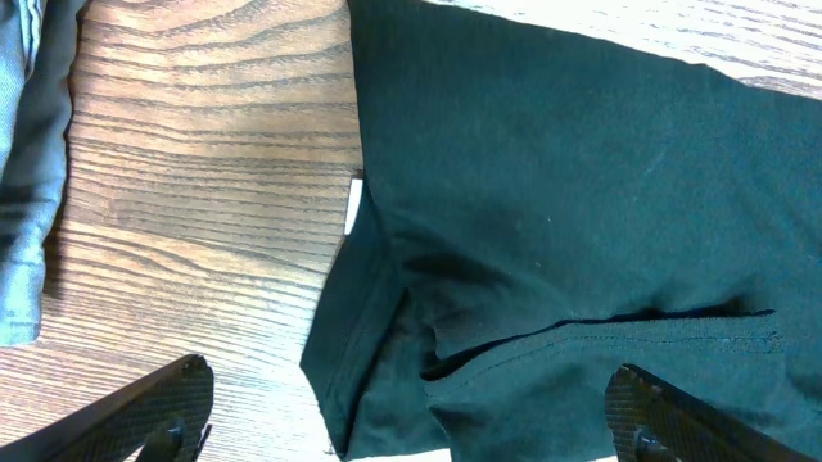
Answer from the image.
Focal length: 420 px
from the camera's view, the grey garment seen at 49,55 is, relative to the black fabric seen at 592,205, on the left.
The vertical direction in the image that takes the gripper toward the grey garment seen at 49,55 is up.
